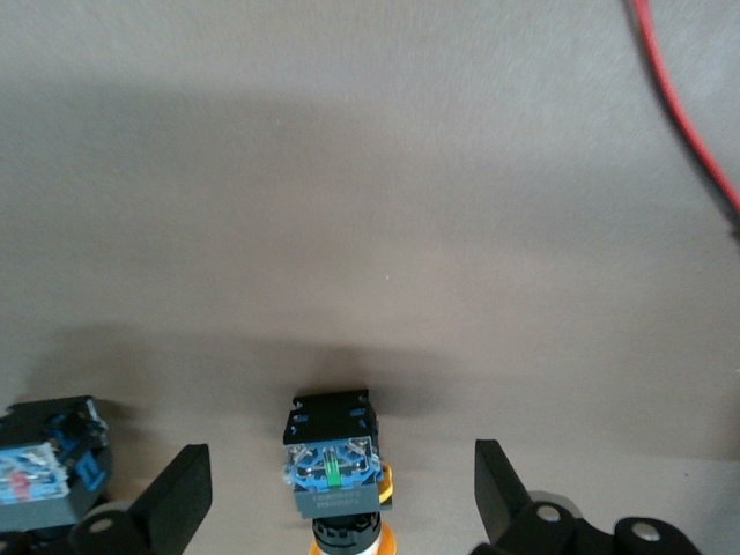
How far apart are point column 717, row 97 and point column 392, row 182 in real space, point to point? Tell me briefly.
0.111 meters
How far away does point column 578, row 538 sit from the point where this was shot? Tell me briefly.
It's 0.098 meters away.
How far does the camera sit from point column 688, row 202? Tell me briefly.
It's 0.161 meters away.
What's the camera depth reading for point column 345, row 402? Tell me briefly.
Looks like 0.181 meters.
